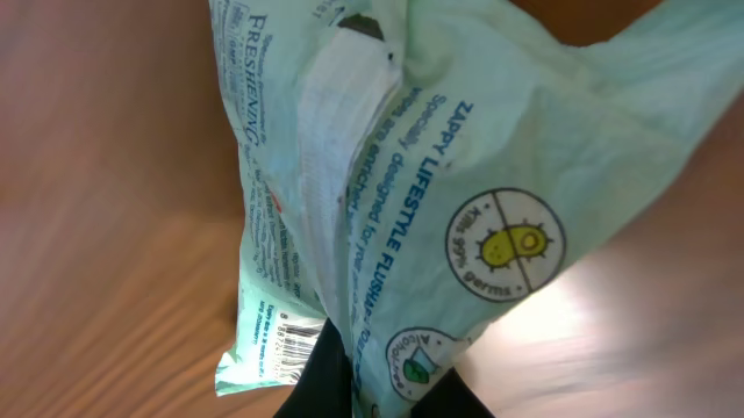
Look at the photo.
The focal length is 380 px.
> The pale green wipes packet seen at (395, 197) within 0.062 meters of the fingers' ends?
yes
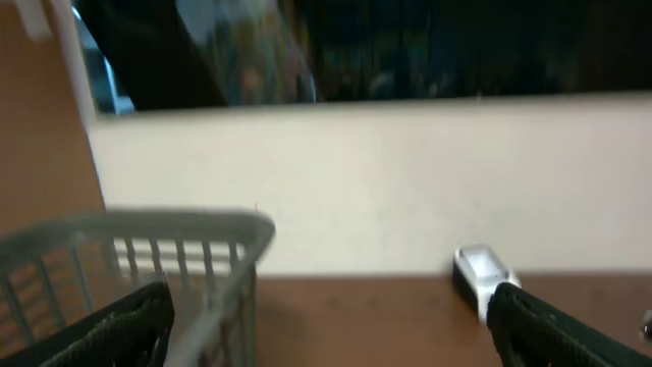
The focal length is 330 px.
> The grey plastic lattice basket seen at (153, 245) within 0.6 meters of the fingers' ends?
yes
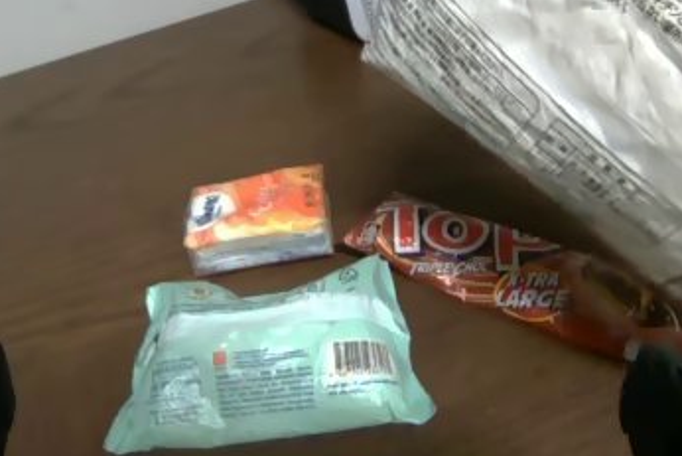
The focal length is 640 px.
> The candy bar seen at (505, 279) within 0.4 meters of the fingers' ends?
yes
